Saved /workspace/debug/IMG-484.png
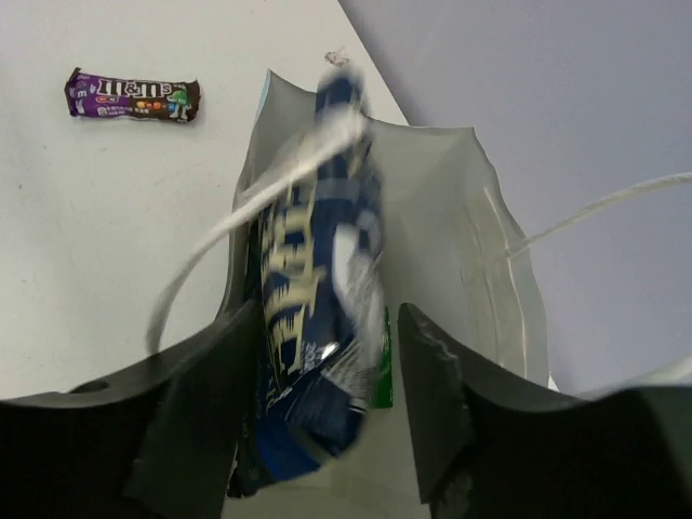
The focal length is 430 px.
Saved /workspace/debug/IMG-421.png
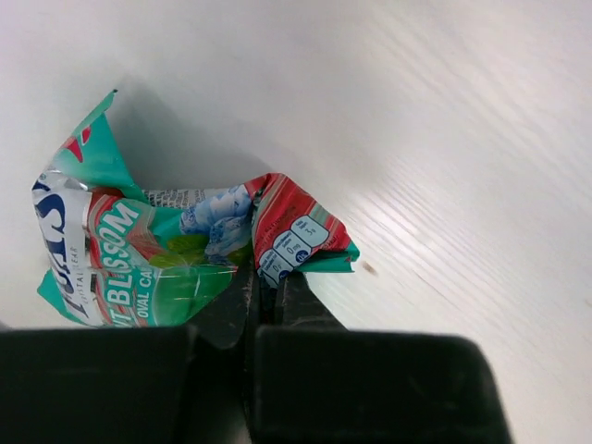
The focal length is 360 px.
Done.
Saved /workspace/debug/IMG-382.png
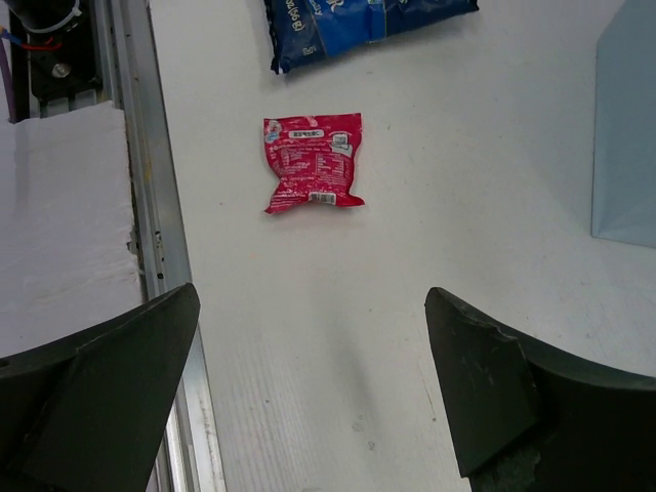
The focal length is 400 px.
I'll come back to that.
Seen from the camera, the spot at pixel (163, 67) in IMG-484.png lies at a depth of 48.3 cm.
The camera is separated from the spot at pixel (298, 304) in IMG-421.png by 9.3 cm.
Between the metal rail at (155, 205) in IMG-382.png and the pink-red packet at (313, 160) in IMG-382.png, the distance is 15.2 cm.
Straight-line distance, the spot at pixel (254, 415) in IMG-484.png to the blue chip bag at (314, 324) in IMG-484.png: 3.7 cm.
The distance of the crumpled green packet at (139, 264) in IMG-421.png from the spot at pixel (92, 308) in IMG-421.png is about 3.3 cm.
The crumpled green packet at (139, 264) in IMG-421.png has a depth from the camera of 14.0 cm.
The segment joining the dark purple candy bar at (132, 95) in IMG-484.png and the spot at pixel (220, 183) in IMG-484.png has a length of 12.8 cm.
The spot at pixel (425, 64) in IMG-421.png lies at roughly 12.7 cm from the camera.
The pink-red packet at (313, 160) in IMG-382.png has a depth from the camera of 34.2 cm.
